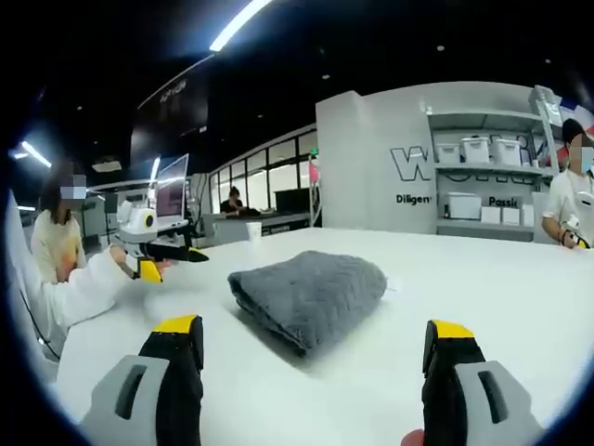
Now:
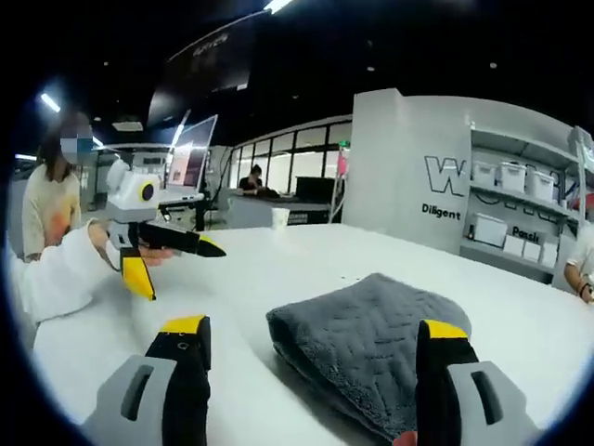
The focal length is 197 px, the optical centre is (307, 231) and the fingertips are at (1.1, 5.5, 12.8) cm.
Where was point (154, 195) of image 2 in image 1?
[154, 223]
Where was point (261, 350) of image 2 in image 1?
[233, 310]
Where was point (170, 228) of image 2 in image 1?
[167, 245]
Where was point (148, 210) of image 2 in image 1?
[151, 233]
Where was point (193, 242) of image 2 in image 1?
[185, 252]
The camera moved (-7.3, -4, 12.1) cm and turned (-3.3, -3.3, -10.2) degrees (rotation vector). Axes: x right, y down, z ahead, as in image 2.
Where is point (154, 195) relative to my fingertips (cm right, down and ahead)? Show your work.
Same point in image 1: (154, 223)
Lens distortion: too large to triangulate
Estimated depth ≈ 21.1 cm
Right of the camera ≈ -21.4 cm
Down from the camera ≈ -5.1 cm
Offset = (right, down, depth) - fingertips = (-21.4, -5.1, 21.1) - (1.1, 5.5, 12.8) = (-22.5, -10.6, 8.3) cm
Between the fingers? no
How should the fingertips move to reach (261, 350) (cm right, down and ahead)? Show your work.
Same point in image 1: (233, 310)
Lens distortion: too large to triangulate
Estimated depth ≈ 18.3 cm
Right of the camera ≈ -5.0 cm
Down from the camera ≈ 13.0 cm
Offset = (right, down, depth) - fingertips = (-5.0, 13.0, 18.3) - (1.1, 5.5, 12.8) = (-6.1, 7.5, 5.5) cm
Between the fingers? no
